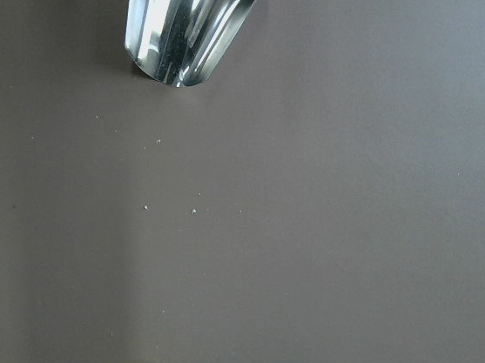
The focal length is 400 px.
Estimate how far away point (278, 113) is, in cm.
32.7
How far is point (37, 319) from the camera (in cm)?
33.0
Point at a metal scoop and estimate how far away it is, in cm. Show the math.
Position in the image: (194, 10)
Endpoints: (127, 6), (246, 18)
Size in pixels = sqrt((246 - 127)**2 + (18 - 6)**2) = 120 px
Physical size ~ 8.7 cm
Distance = focal length * physical size / size in pixels = 400 * 8.7 / 120 = 29.0 cm
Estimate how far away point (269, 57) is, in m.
0.325
